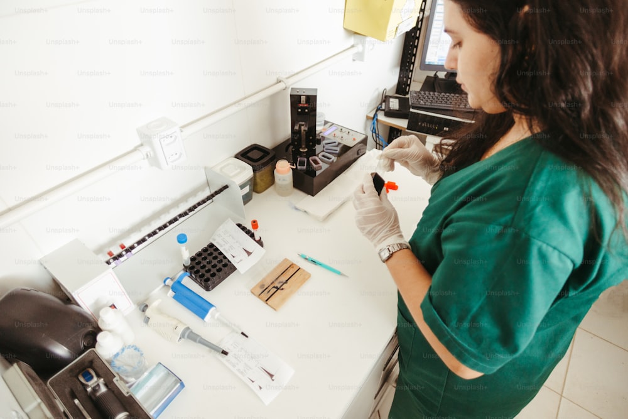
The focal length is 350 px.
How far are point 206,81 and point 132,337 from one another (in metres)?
0.71

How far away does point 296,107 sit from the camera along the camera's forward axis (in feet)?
3.98

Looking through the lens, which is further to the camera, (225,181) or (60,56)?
(225,181)

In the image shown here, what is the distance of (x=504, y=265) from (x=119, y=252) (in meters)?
0.92

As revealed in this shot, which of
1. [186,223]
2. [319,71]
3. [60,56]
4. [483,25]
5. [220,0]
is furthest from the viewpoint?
[319,71]

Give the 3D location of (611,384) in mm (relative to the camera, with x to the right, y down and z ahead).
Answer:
(1359, 801, 1578)

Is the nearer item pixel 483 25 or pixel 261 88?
pixel 483 25

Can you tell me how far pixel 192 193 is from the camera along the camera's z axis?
1159mm

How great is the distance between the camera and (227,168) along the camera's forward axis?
116 centimetres

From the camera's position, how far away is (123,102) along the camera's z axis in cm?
84

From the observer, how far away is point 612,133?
0.52 meters

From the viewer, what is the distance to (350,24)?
1422 mm

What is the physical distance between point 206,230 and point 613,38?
3.42 ft

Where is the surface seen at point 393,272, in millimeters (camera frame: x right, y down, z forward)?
(189, 151, 819)

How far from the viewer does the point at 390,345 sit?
3.05 feet

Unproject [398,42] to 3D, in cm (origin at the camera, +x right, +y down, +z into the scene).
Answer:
(46, -92, 189)

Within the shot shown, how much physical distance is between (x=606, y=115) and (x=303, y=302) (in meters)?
0.75

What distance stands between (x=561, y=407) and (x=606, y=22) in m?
1.68

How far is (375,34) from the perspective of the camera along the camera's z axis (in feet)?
4.52

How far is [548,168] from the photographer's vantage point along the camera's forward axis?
0.54 metres

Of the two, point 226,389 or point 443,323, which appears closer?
point 443,323

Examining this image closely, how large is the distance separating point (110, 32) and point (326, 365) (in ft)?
2.95

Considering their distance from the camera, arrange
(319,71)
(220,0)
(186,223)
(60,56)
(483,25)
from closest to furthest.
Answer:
(483,25)
(60,56)
(220,0)
(186,223)
(319,71)
